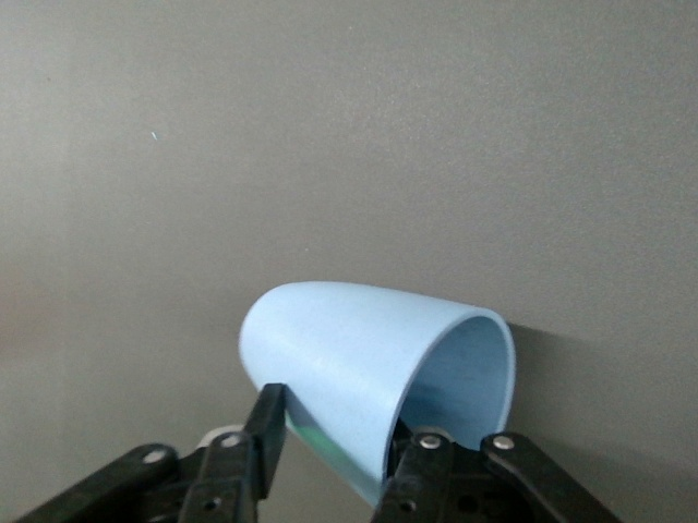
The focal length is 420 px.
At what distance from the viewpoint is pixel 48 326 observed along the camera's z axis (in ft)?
1.403

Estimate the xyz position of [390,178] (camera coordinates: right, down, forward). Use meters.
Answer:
(0.019, -0.044, 0.210)

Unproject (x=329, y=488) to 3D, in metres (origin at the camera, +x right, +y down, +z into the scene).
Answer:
(-0.013, 0.126, 0.238)

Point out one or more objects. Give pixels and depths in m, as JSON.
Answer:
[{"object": "cup", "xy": [376, 376], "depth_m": 0.125}]

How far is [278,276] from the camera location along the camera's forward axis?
0.253 metres

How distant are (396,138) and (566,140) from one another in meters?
0.076

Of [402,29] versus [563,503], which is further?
[402,29]

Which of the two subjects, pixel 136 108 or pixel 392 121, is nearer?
pixel 392 121

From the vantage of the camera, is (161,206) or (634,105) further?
(161,206)

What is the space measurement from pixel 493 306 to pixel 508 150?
0.067 metres

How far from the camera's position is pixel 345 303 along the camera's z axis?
157mm

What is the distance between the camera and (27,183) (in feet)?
1.449

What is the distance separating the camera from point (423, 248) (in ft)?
0.662

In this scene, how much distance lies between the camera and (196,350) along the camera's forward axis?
0.980 feet

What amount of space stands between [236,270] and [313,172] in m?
0.085

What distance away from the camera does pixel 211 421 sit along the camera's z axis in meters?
0.293

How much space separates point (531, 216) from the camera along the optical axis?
0.574ft

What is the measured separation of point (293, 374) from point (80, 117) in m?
0.361
